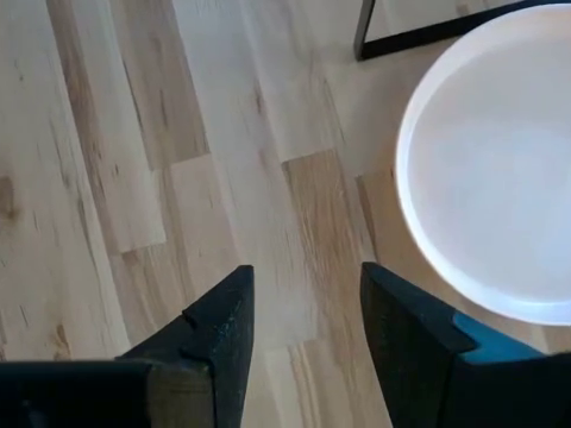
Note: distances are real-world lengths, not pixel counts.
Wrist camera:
[request] I want to know how far pixel x=170, y=193 is from pixel x=143, y=289.
[reply] Around 0.069 meters, point to point.
[request] Estimate depth: pixel x=355, y=269.
[reply] I'd say 0.256 meters.
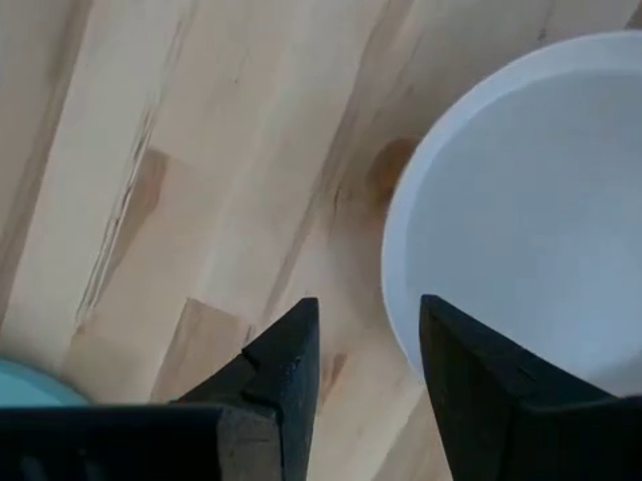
[request] I want to know how far pixel x=261, y=155 is from pixel x=369, y=71.
[reply] Around 0.063 meters, point to point.
[request] Estimate depth: pixel x=367, y=394.
[reply] I'd say 0.231 meters.
